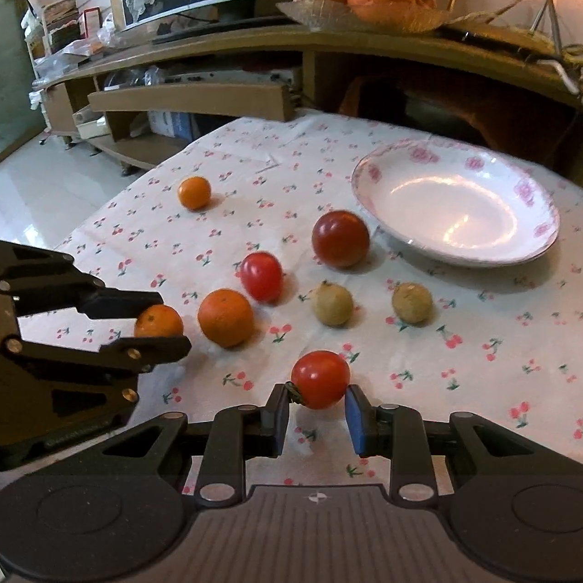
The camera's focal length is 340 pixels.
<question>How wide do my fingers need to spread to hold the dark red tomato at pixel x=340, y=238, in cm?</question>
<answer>4.1 centimetres.</answer>
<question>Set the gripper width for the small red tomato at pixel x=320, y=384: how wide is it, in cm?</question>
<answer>2.4 centimetres.</answer>
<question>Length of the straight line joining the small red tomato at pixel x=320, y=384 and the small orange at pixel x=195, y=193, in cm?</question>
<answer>23.4 centimetres.</answer>
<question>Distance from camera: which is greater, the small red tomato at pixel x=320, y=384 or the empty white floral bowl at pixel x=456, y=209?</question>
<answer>The empty white floral bowl.</answer>
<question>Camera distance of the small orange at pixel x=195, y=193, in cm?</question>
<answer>28.7 centimetres.</answer>
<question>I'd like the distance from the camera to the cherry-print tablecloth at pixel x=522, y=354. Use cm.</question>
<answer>18.9 centimetres.</answer>
